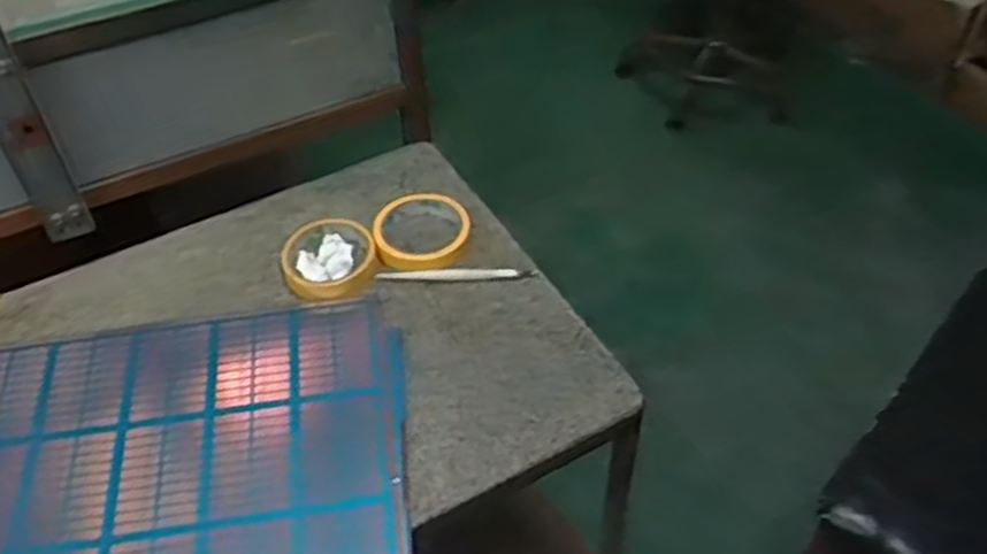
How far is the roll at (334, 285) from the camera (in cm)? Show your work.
Edges: (279, 259), (378, 260)
Real size ≈ 9.6 cm
Apparent size = √((378 − 279)² + (260 − 259)²) = 99 px
Focal length ≈ 890 px
Depth = focal length × real size ÷ apparent size = 890 × 9.6 ÷ 99 = 86.3 cm
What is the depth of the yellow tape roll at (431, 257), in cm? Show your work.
Edges: (371, 231), (471, 231)
Real size ≈ 9.9 cm
Apparent size = 471 − 371 = 100 px
Depth = focal length × real size ÷ apparent size = 890 × 9.9 ÷ 100 = 88.1 cm
